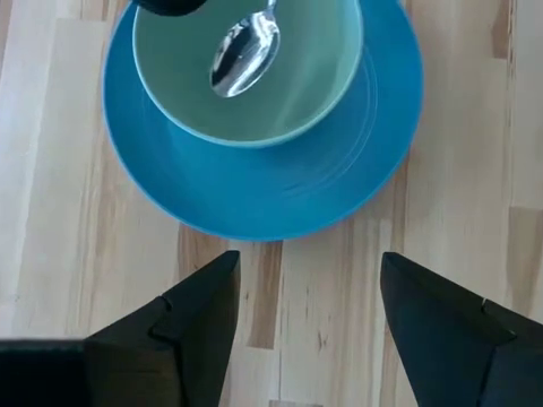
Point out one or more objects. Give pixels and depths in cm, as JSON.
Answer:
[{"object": "plate", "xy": [259, 192], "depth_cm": 29.9}]

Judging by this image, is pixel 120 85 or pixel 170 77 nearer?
pixel 170 77

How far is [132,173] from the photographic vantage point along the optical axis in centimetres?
28.5

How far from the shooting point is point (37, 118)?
0.332m

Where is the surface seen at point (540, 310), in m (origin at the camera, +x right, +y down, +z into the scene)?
(0.216, 0.086, 0.284)

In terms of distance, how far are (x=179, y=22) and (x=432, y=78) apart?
0.684ft

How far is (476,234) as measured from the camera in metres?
0.292

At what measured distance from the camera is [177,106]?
24.4cm

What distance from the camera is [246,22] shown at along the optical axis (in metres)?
0.284

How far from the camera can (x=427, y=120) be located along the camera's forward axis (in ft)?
0.996

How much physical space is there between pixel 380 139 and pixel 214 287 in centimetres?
23.8

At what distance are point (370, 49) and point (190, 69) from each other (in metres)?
0.147

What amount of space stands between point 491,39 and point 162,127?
0.290 meters

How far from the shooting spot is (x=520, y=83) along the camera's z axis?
300 millimetres

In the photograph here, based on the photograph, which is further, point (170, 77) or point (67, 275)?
point (67, 275)

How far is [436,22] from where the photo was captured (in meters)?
0.311

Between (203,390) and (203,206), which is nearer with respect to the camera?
(203,390)

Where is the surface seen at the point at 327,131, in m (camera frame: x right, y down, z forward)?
(0.046, -0.059, 0.300)
